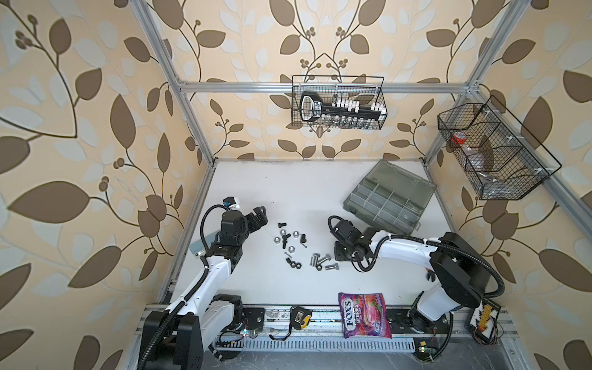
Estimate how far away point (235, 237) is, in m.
0.649
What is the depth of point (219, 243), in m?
0.660
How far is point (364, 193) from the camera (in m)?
1.061
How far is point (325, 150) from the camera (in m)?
1.219
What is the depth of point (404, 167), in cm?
118.2
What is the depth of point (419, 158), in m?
1.258
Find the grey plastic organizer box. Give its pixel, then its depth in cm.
(391, 197), 105.9 cm
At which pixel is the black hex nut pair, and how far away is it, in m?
(293, 264), 0.879 m
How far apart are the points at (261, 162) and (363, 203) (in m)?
0.577
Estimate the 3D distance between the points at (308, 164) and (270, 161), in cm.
20.8
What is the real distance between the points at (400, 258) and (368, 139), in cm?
72.5
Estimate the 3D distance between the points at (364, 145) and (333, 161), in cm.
18.3
